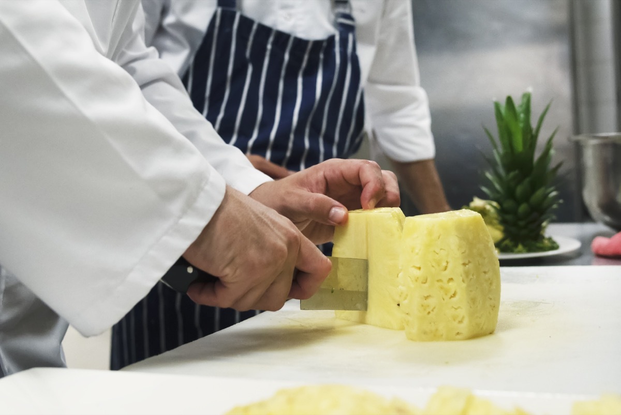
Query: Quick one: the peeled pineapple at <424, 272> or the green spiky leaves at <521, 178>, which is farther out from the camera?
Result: Farther: the green spiky leaves
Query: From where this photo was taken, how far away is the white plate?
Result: Around 3.8ft.
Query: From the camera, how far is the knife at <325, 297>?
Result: It's about 2.7ft away.
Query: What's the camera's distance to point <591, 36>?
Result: Roughly 5.5ft from the viewpoint.
